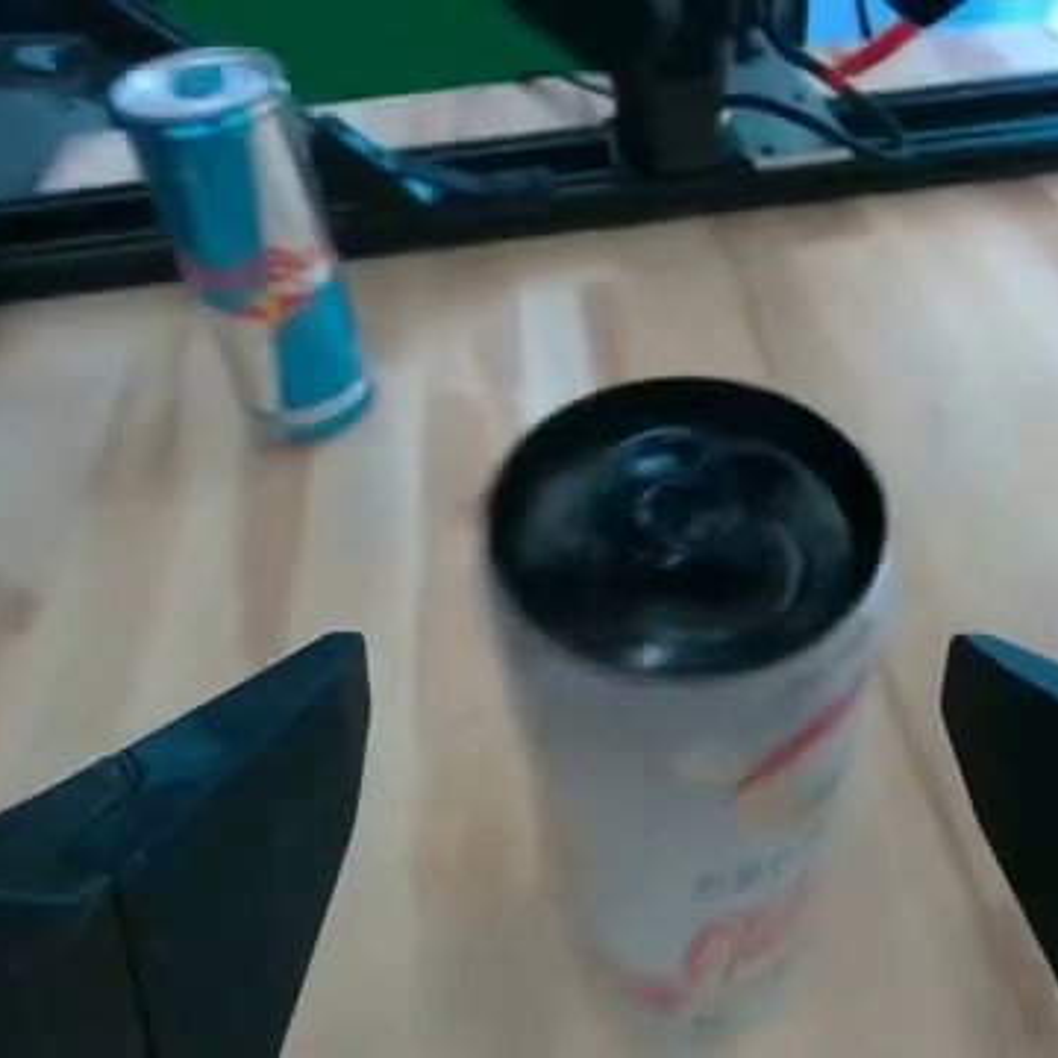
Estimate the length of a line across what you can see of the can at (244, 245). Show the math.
True size ~ 4.9 cm
Edge pixels: (184, 272), (319, 214)
Size in pixels = sqrt((319 - 184)**2 + (272 - 214)**2) = 147 px
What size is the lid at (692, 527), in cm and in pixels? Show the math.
True size ~ 5.2 cm
Edge pixels: (492, 527), (883, 527)
Size in pixels = 883 - 492 = 391 px
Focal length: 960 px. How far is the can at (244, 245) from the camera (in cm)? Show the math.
Depth = focal length * true size / size in pixels = 960 * 4.9 / 147 = 32.0 cm
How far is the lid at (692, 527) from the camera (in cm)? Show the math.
Depth = focal length * true size / size in pixels = 960 * 5.2 / 391 = 12.8 cm
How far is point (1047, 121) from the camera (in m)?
0.49
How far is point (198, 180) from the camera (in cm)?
29.9
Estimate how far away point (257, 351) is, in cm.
34.6
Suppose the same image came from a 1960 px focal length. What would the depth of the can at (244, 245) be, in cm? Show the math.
Depth = focal length * true size / size in pixels = 1960 * 4.9 / 147 = 65.3 cm
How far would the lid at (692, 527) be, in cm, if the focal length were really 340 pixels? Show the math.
Depth = focal length * true size / size in pixels = 340 * 5.2 / 391 = 4.5 cm
